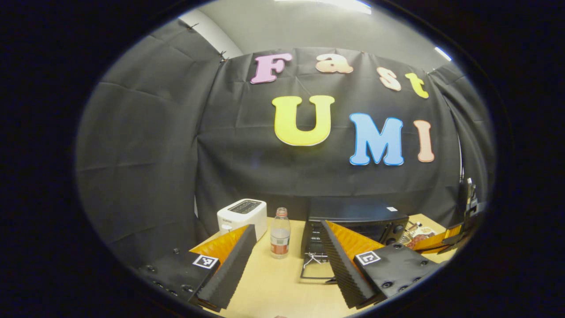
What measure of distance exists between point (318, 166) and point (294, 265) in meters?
0.54

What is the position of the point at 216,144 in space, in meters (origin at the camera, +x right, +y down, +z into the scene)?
(-0.417, -0.133, 0.816)

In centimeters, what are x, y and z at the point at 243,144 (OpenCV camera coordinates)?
(-22.6, -11.9, 79.2)

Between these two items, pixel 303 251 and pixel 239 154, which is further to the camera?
pixel 239 154

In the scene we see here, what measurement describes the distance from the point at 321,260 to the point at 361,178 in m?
0.51

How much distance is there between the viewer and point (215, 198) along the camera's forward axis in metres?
0.82

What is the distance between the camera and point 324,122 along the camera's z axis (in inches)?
28.16

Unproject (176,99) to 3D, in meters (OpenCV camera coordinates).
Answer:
(-0.631, -0.425, 0.579)

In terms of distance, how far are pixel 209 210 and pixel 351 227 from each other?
868 millimetres

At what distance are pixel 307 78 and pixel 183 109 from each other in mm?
808

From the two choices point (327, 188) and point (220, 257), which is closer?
point (220, 257)

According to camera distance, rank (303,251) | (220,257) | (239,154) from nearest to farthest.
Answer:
(220,257), (303,251), (239,154)

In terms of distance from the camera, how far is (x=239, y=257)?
8.1 cm

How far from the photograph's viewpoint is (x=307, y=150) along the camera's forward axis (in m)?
0.73

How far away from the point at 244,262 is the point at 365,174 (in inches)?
29.45

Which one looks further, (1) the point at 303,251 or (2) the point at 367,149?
(2) the point at 367,149

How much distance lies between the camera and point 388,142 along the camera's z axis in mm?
642

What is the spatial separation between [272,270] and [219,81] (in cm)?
133.8

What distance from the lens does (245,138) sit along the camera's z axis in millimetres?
792

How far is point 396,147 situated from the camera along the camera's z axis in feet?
2.07

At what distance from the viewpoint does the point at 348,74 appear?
70.2cm

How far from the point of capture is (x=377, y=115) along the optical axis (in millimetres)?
671

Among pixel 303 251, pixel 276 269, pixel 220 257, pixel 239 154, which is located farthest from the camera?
pixel 239 154
